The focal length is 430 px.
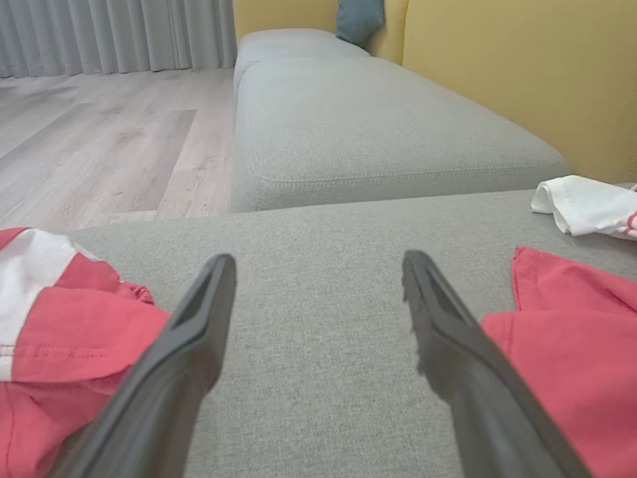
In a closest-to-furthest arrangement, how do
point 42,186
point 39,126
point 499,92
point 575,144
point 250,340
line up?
point 250,340 < point 575,144 < point 499,92 < point 42,186 < point 39,126

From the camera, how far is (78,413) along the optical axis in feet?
0.702

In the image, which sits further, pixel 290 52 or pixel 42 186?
pixel 290 52

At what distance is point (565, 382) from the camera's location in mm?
232

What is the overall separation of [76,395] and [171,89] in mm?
2965

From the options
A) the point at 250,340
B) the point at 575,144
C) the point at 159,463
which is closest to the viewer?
the point at 159,463

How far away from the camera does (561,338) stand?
9.96 inches

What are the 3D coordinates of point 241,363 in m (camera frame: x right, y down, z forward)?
(-0.048, 0.078, 0.268)

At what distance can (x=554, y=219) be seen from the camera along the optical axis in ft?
1.369

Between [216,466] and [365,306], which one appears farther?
[365,306]

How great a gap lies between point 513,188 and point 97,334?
637 mm

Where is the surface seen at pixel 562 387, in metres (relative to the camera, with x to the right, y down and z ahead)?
(0.132, 0.080, 0.230)

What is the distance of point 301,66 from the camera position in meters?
1.296

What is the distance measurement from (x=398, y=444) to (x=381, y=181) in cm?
46.7

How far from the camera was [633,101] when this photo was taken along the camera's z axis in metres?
0.630

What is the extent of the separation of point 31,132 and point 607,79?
2308 millimetres

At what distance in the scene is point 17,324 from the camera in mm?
217

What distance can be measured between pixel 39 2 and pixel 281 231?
387.0 cm

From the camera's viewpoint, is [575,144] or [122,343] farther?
[575,144]

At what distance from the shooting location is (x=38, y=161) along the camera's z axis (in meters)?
1.657

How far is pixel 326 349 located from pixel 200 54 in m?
3.742

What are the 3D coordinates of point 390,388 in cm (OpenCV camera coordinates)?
(4.2, 8.6, 24.9)

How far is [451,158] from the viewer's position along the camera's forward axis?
2.201ft
